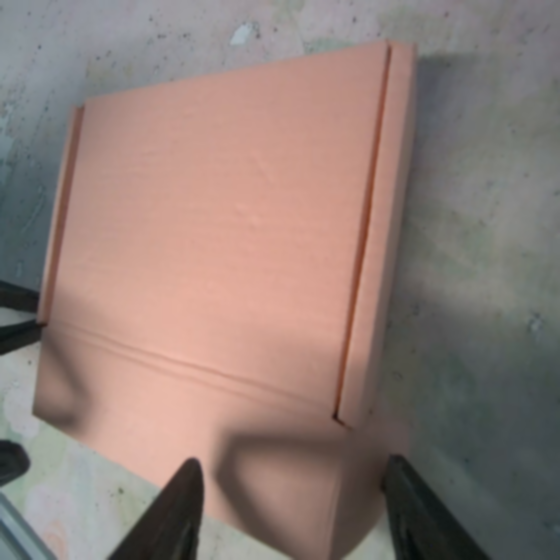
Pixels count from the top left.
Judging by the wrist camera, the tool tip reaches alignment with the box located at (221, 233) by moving up.
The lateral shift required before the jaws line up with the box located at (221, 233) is 2.1 cm left.
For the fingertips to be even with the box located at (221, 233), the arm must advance 4.3 cm.
